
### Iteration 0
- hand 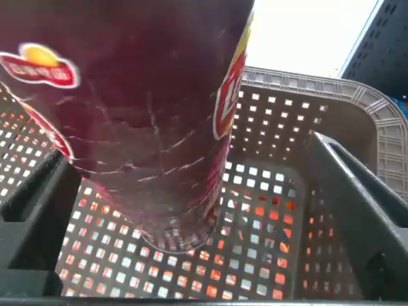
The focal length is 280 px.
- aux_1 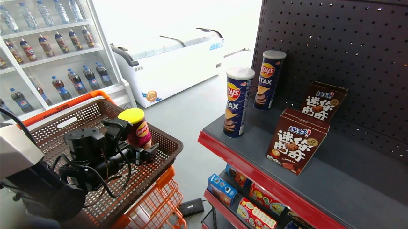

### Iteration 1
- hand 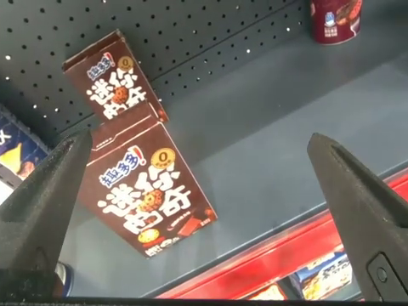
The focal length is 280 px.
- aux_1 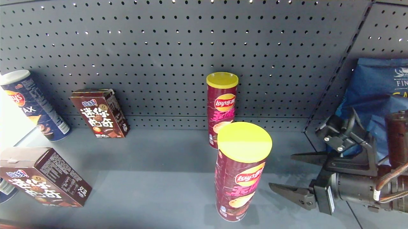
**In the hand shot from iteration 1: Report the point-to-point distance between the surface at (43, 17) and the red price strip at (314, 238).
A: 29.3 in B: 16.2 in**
B: 16.2 in

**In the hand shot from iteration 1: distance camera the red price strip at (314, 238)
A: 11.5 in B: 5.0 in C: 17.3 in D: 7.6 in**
A: 11.5 in

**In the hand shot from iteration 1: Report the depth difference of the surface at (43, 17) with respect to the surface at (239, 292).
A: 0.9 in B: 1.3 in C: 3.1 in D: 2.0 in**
D: 2.0 in

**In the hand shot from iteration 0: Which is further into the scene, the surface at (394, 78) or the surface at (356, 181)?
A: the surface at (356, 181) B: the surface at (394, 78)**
B: the surface at (394, 78)

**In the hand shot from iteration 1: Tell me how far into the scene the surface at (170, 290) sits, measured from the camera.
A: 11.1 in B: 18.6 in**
A: 11.1 in

